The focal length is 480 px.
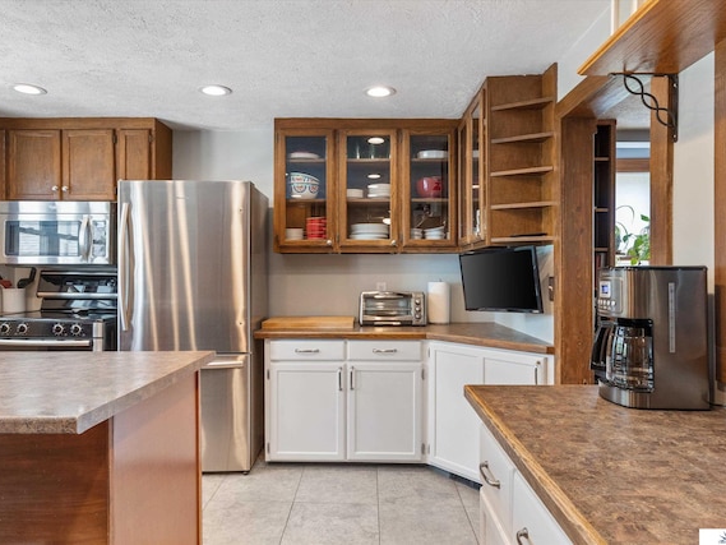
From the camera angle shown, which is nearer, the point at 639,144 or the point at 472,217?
the point at 472,217

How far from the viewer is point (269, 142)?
3.69 m

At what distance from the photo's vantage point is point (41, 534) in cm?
112

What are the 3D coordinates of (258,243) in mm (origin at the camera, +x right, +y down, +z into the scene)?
(-699, -196, 3196)

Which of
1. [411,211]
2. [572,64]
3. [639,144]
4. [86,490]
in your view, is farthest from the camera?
[639,144]

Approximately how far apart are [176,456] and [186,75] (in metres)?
2.04

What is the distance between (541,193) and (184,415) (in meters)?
2.11

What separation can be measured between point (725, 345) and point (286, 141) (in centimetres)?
279

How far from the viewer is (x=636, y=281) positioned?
4.31 feet

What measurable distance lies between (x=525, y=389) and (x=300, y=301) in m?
2.41

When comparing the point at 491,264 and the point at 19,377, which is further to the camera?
the point at 491,264

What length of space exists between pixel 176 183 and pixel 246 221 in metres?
0.49

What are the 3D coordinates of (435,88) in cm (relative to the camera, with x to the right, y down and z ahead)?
(43, -108, 283)

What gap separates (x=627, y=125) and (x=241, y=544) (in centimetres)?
390

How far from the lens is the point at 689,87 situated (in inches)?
57.5

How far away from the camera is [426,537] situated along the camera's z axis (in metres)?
2.30

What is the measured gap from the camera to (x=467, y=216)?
3.07 meters

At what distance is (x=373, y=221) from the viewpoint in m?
3.41

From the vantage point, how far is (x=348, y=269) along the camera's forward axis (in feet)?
12.1

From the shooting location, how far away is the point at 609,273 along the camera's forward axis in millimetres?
1412

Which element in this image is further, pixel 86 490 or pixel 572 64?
pixel 572 64

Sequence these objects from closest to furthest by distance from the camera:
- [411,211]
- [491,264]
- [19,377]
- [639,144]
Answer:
[19,377], [491,264], [411,211], [639,144]

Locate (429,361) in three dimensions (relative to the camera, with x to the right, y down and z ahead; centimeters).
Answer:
(41, 56, 303)
